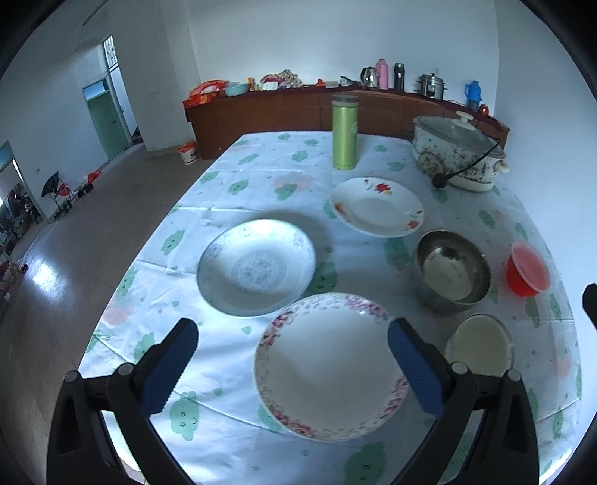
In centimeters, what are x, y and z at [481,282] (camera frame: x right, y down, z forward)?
(26.5, 3.8, 23.7)

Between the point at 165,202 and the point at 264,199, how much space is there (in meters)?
2.168

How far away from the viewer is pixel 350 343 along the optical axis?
0.857 ft

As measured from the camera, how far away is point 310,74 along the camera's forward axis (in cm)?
193.7

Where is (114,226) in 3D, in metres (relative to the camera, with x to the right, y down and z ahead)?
(-2.042, -0.329, 2.020)

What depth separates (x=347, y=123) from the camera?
0.444 metres

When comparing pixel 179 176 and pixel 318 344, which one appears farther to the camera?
pixel 179 176

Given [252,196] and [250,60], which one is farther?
[250,60]

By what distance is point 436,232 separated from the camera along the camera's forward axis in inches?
11.43

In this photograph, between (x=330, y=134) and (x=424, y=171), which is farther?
(x=330, y=134)

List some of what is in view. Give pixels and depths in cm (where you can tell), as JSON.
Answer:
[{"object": "pink-rimmed plate", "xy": [328, 368], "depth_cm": 24.4}, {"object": "steel bowl", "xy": [452, 271], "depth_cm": 28.2}, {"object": "green flask", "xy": [345, 133], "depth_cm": 46.4}, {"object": "blue-patterned plate", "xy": [256, 267], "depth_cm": 35.0}, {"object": "cream bowl", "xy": [480, 345]}, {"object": "clouded tablecloth", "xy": [231, 179], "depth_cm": 55.6}]

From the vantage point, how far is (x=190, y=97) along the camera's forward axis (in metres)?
2.017

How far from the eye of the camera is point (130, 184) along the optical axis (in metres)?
2.664

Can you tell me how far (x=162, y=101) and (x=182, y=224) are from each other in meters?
3.485

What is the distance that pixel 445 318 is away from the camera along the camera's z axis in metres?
0.260

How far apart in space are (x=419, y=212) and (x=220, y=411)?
443 mm

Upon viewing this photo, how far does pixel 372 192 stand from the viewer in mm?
444

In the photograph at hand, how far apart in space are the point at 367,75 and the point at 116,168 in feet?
15.625
